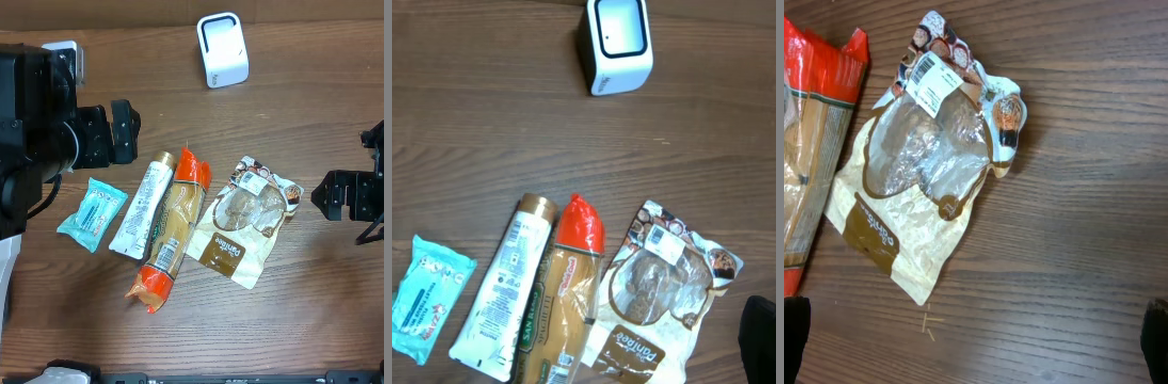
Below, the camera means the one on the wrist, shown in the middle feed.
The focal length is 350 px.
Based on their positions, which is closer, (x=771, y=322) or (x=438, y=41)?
(x=771, y=322)

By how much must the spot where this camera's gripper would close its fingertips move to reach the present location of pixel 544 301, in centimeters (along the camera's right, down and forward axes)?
(-3.6, 9.3, 30.6)

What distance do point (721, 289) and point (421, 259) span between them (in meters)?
0.385

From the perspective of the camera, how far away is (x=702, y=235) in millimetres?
526

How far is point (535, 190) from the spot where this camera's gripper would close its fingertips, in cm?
38.4

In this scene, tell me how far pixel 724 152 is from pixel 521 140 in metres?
0.324

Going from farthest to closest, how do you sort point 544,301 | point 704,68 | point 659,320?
1. point 704,68
2. point 659,320
3. point 544,301

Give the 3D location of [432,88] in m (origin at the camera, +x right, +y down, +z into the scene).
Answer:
(-0.214, -0.147, 0.469)

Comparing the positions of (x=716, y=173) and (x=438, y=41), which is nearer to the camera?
(x=438, y=41)

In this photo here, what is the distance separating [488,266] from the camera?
1.413 ft

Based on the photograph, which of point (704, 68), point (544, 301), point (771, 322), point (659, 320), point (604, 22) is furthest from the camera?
point (704, 68)

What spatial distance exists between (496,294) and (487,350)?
0.061 meters

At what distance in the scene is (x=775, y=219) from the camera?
569 mm

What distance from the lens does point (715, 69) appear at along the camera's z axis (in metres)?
0.615

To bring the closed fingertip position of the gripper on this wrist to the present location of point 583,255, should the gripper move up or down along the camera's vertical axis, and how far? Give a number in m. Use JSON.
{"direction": "down", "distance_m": 0.041}

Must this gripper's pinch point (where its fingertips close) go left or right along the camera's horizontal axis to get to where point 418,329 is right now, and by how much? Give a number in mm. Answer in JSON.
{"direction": "left", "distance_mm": 174}

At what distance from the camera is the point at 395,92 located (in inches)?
17.83

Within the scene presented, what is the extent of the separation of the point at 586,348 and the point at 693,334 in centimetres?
14.2

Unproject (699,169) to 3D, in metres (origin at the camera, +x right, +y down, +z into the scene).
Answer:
(0.177, -0.036, 0.555)

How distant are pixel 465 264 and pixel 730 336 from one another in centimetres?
37.6

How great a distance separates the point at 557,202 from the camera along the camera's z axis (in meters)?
0.478

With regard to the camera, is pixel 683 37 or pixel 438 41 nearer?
pixel 438 41

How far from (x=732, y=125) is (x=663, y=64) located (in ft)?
0.499

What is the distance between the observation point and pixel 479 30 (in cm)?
51.1

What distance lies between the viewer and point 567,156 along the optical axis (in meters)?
0.499

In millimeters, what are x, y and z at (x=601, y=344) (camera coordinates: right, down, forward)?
(21, 191, 435)

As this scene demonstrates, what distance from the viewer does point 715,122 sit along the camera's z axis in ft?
1.923
